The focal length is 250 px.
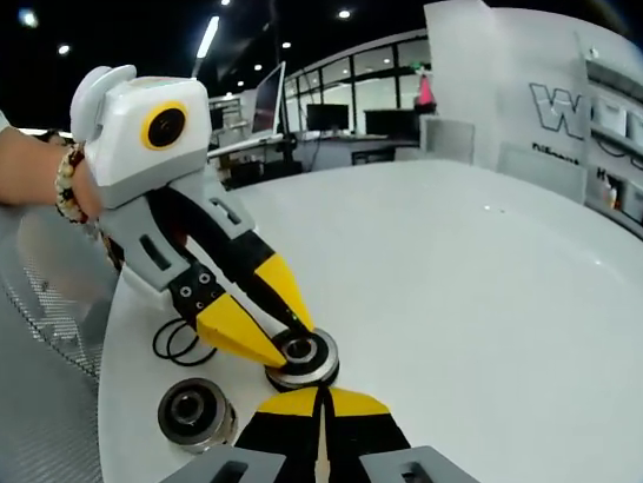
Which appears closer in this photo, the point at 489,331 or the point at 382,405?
the point at 382,405

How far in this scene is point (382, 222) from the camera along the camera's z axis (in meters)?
0.334

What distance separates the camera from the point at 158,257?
0.352 feet

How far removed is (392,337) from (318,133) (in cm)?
274.8

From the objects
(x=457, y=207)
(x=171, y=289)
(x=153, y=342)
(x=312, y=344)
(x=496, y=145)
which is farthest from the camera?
(x=496, y=145)

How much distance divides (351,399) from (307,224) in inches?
10.59

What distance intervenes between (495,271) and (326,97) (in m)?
4.738

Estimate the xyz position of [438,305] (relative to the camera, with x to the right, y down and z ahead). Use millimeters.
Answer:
(92, 49, 175)

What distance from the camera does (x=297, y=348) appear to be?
0.412 ft

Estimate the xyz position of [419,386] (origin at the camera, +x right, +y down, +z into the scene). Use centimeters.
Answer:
(5.6, 8.1, 11.5)

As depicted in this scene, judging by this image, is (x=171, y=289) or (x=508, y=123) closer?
(x=171, y=289)

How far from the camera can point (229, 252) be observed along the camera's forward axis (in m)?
0.133

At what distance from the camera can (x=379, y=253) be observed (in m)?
0.253

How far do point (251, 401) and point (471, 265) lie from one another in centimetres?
23.2

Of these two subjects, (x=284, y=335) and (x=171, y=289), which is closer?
(x=171, y=289)

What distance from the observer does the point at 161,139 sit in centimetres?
9.7

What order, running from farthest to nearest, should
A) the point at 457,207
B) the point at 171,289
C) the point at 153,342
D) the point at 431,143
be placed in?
the point at 431,143, the point at 457,207, the point at 153,342, the point at 171,289

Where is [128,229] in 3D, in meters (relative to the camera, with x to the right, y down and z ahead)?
(-0.100, -0.009, 0.101)

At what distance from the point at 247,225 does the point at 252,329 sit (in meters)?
0.064

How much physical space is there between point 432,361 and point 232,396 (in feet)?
0.403

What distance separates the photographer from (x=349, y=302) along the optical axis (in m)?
0.188

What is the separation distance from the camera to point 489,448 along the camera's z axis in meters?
0.070

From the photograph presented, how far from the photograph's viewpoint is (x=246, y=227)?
0.472 ft
